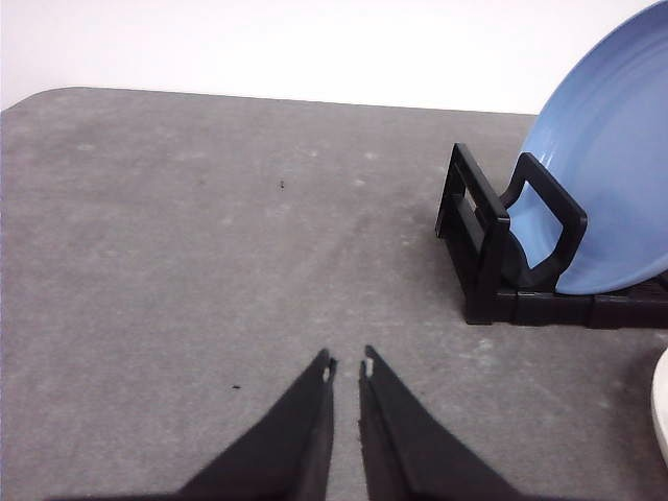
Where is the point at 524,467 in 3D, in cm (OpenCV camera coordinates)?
(8.4, 10.4, 22.8)

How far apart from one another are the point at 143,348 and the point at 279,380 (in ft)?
0.269

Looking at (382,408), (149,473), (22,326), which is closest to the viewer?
(382,408)

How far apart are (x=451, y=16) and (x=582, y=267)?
464 mm

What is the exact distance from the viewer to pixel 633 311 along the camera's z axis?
30.7cm

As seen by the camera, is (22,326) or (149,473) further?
(22,326)

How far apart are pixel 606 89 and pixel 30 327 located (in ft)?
1.399

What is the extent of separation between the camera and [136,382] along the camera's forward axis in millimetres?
253

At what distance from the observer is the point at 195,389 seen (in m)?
0.252

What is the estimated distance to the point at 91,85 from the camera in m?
0.691

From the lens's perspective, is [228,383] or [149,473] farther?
[228,383]

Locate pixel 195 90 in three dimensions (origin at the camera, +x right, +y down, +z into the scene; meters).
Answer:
(-0.222, -0.233, 0.696)

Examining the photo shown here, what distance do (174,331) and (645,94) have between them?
0.350 m

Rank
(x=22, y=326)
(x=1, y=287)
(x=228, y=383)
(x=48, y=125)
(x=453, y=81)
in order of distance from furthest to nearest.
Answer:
(x=453, y=81) → (x=48, y=125) → (x=1, y=287) → (x=22, y=326) → (x=228, y=383)

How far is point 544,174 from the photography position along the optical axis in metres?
0.332

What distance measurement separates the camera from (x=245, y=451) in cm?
7.8

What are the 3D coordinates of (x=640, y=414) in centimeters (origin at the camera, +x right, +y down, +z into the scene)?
(15.9, 9.0, 25.8)

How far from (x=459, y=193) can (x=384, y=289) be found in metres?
0.105

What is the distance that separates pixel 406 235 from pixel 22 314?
27.6cm

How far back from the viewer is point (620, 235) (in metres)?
0.308

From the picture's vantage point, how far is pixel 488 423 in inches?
9.74

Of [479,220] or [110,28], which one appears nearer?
[479,220]

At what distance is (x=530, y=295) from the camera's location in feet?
0.999
